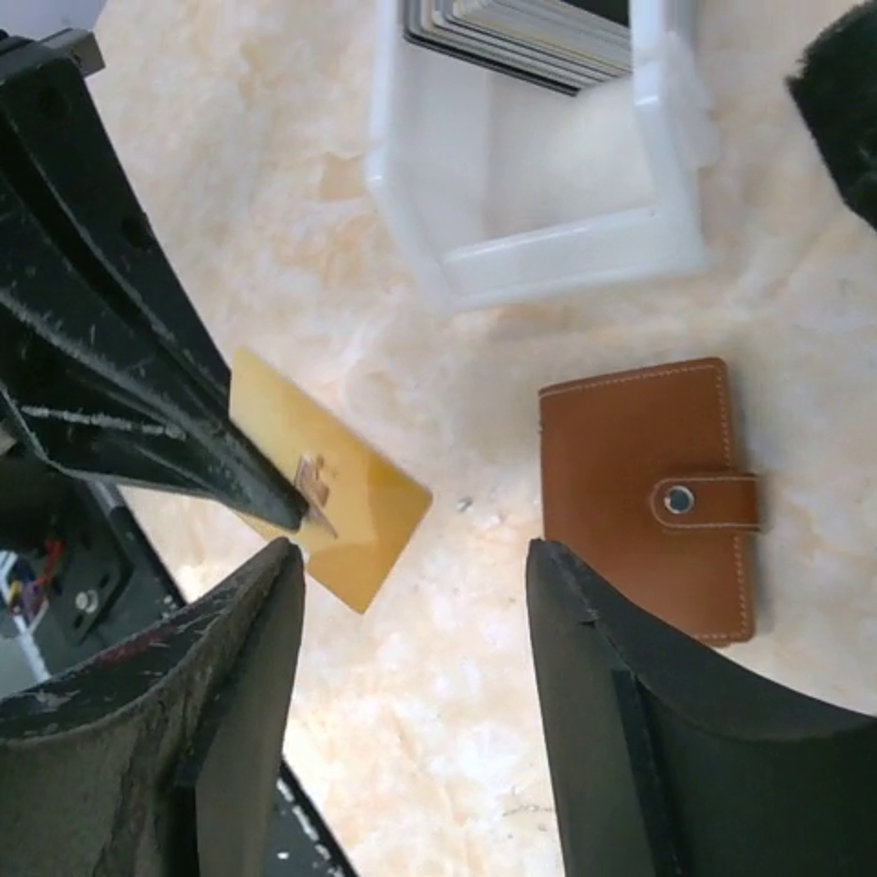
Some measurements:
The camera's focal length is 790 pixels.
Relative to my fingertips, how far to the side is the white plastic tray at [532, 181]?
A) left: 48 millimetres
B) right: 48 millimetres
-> B)
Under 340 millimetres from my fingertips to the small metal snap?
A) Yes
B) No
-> A)
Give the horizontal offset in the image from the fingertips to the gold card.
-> left: 13 millimetres
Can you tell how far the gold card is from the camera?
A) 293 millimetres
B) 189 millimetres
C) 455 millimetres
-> B)
